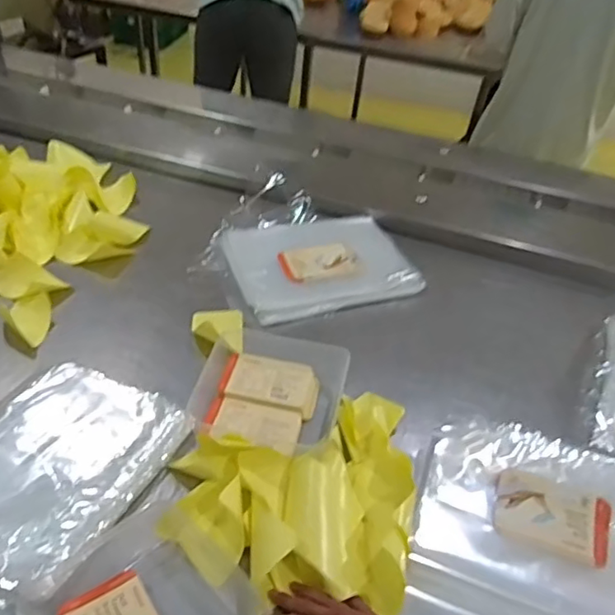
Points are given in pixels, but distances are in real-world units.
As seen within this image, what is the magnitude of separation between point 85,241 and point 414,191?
2.266 ft

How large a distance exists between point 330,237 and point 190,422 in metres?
0.53

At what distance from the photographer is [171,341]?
937 millimetres

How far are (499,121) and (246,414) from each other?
153.6 centimetres

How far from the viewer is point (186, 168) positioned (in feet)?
4.46

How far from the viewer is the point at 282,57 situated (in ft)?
7.41

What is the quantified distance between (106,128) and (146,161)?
0.26 m

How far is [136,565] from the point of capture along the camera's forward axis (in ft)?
2.04

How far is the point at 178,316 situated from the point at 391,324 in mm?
367

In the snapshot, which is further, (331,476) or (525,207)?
(525,207)

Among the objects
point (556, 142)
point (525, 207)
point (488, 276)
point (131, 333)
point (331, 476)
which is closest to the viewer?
point (331, 476)

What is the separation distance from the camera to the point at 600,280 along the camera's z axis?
115.1cm

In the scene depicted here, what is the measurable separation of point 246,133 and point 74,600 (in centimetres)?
129.3

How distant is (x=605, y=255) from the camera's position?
3.964 ft

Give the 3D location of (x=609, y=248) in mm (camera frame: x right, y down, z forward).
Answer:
(580, -105, 1200)

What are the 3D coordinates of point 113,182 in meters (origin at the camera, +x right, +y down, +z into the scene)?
(-0.418, -0.261, 1.274)

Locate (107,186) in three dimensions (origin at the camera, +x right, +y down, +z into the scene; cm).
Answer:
(-43.2, -25.3, 127.8)

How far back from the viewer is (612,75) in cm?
172.9

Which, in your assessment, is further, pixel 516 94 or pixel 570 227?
pixel 516 94

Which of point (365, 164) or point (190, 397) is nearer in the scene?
point (190, 397)

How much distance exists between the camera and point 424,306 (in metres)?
1.07

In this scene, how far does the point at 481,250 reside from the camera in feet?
3.91

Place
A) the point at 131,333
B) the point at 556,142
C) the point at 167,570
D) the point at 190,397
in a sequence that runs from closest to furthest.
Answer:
1. the point at 167,570
2. the point at 190,397
3. the point at 131,333
4. the point at 556,142
